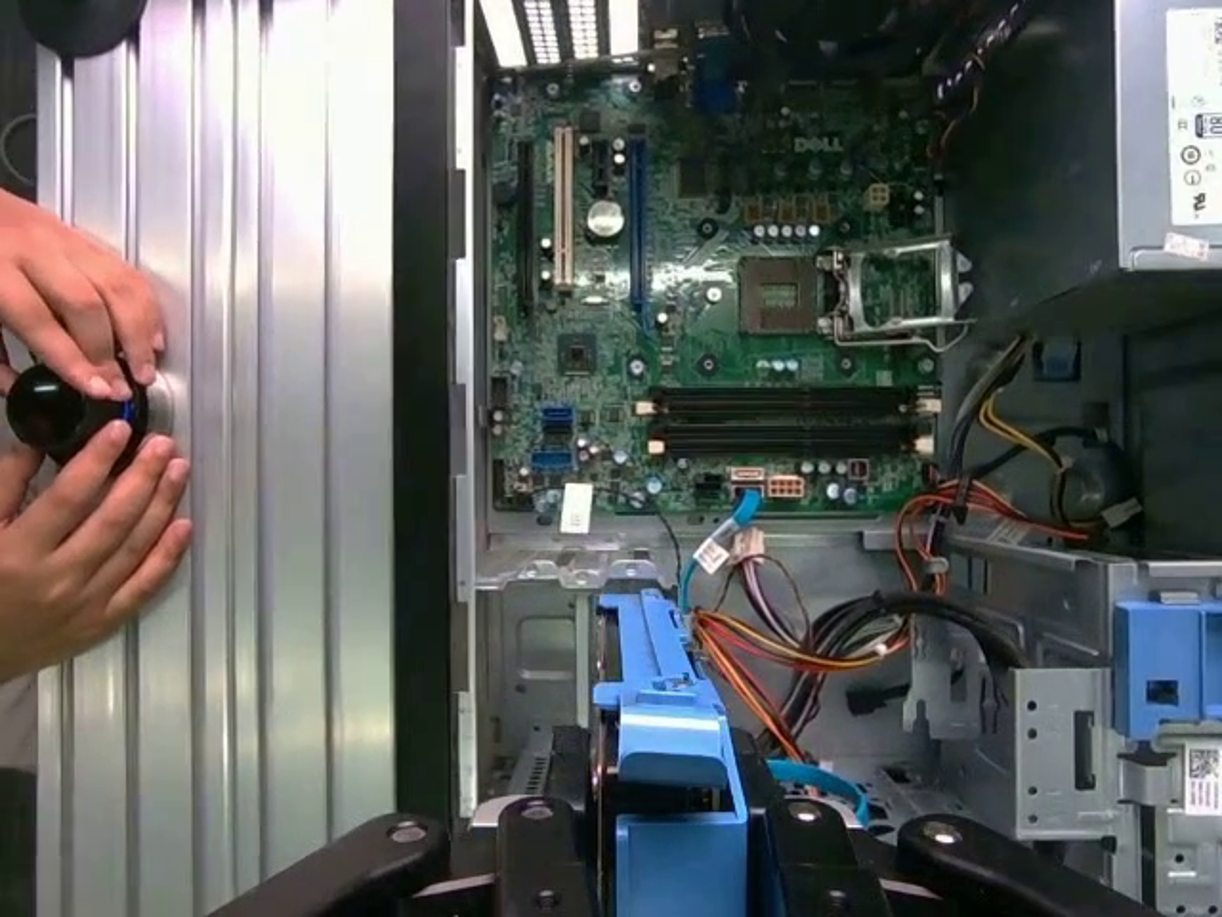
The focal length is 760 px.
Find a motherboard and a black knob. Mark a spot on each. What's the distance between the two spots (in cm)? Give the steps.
Motherboard: at (711, 285), depth ≈ 41.5 cm
Black knob: at (52, 419), depth ≈ 39.1 cm
Difference in the image plane ≈ 35.6 cm
Depth difference = 41.5 - 39.1 = 2.4 cm
Straight-line distance = sqrt(difference in the image plane^2 + depth difference^2) = sqrt(35.6^2 + 2.4^2) = 35.7 cm
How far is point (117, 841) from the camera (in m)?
0.44
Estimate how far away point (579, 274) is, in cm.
41.6
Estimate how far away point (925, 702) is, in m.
0.37
